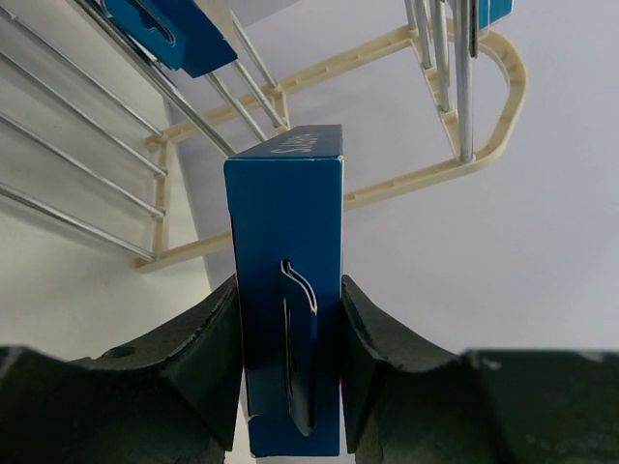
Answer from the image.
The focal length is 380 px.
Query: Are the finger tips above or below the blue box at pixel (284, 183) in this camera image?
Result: Below
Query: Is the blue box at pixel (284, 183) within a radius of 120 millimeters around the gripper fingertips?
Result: Yes
